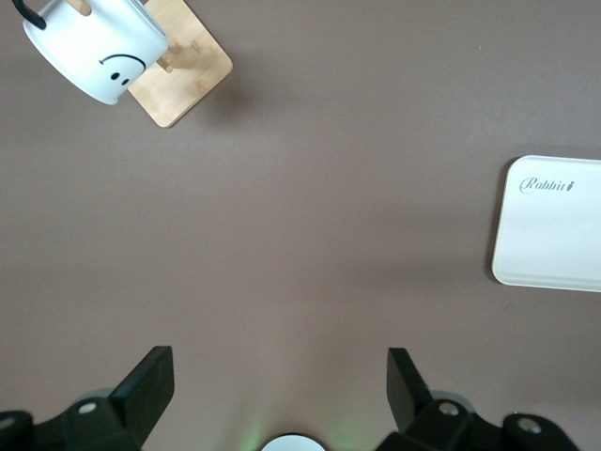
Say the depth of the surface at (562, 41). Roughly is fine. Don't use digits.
Twenty-two inches.
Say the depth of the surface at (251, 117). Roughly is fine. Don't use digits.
Twenty-four inches.
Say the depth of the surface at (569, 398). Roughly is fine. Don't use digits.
Twenty-six inches.
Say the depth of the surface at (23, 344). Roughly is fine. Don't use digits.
Twenty-seven inches.
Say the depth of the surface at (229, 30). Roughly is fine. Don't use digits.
Twenty-three inches.
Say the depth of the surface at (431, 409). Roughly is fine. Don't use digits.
Four inches.
